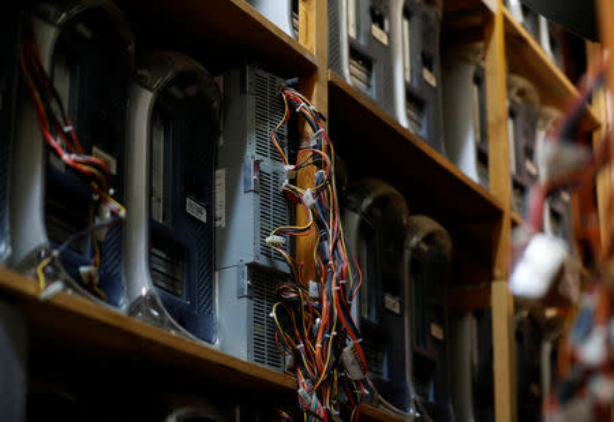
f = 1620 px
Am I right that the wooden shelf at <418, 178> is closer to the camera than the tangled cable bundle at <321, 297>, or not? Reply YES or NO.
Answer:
NO
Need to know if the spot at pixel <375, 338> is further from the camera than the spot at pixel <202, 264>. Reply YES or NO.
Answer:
YES
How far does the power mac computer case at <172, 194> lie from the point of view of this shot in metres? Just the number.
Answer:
2.39
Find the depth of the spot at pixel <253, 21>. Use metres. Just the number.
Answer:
2.51
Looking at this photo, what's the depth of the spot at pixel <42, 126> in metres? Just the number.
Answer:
2.12
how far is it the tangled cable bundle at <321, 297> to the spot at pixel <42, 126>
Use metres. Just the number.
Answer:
0.60
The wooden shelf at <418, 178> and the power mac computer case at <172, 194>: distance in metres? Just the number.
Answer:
0.87
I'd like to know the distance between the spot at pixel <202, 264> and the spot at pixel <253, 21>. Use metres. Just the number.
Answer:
0.39
